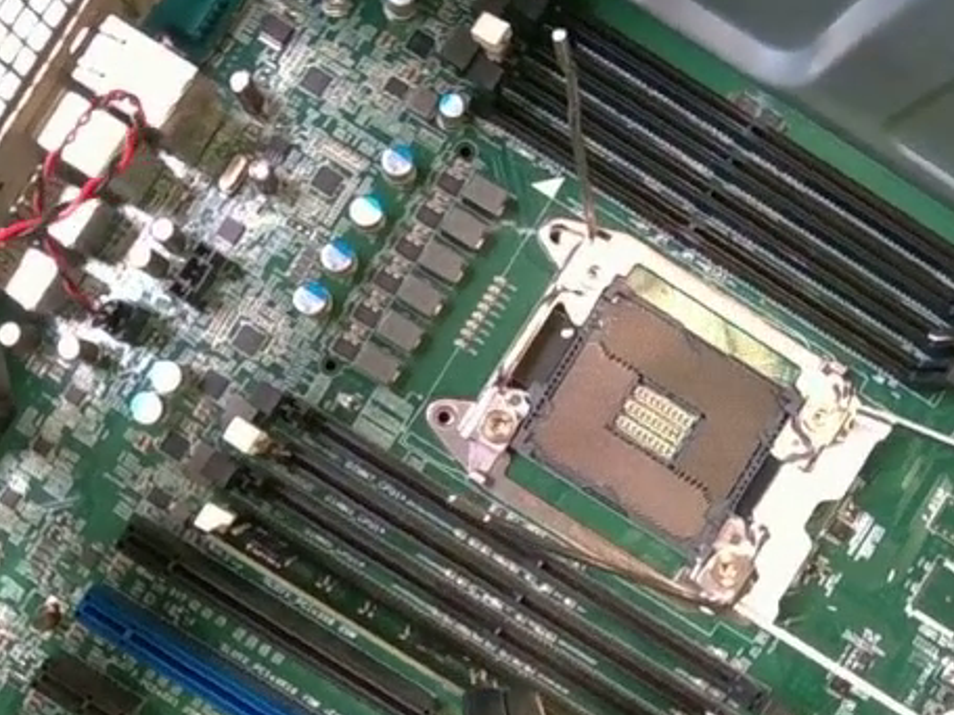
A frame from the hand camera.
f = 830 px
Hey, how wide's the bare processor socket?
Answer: The span of the bare processor socket from edge to edge is 5.8 centimeters.
